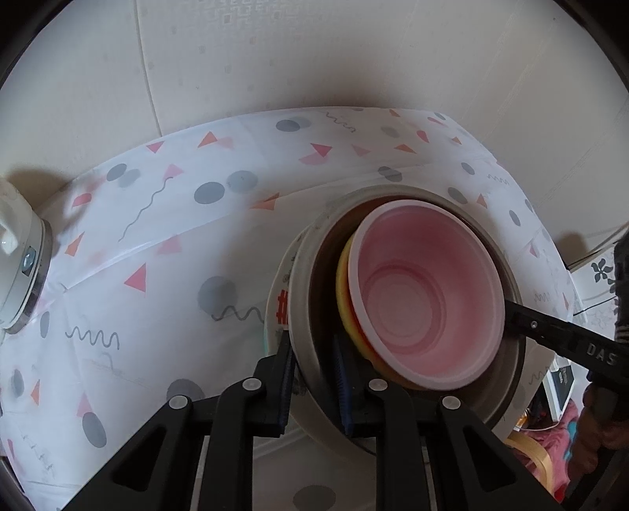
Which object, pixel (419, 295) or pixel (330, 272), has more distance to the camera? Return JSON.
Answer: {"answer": "pixel (419, 295)"}
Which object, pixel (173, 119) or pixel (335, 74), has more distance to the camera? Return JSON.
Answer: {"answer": "pixel (335, 74)"}
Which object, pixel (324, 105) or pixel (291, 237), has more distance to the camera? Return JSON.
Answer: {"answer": "pixel (324, 105)"}
